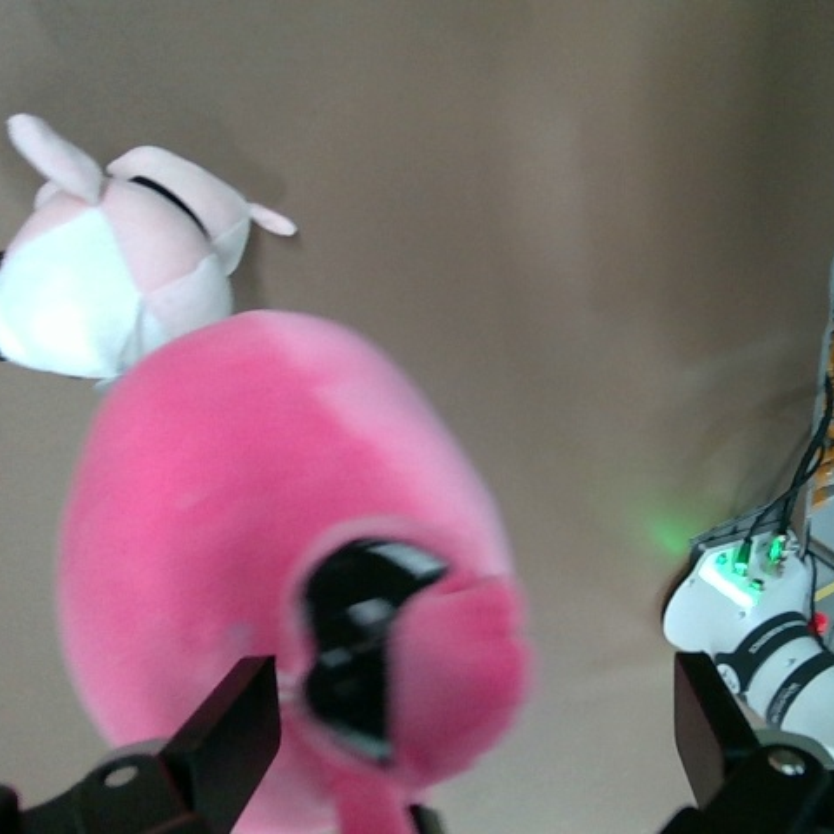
Laterally, the pink toy at <275, 499> lies away from the gripper tips by 0.053 metres left.
Aiming the end effector at the puppy plush at <120, 261> requires, in the camera image, a move up.
Moving straight along its axis, the tool tip reaches the level of the pink toy at <275, 499> after 0.017 metres.
Relative to the jaws, the side-to-side position of the puppy plush at <120, 261> is 0.177 metres left.
The up/down move of the end effector in its own frame that lines it up with the pink toy at <275, 499> is 0.037 metres up.
